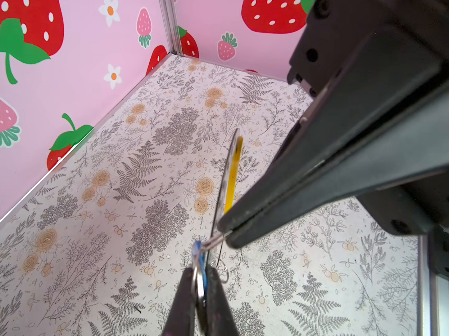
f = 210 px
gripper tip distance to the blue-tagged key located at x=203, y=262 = 0.8 centimetres
